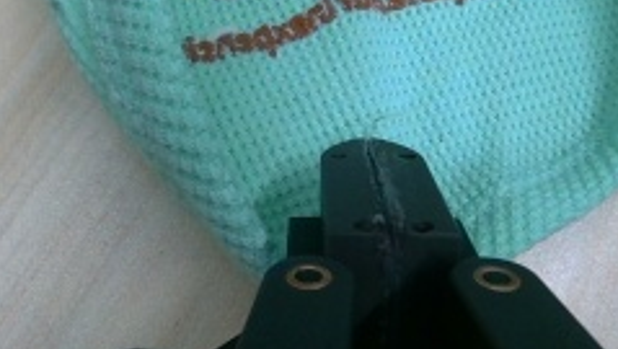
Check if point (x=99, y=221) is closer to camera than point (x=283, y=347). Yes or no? No
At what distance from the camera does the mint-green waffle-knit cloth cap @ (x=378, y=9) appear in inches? 4.4
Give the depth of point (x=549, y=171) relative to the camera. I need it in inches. 4.2
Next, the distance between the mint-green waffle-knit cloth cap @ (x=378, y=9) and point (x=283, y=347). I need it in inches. 3.1
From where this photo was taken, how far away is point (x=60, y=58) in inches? 4.7
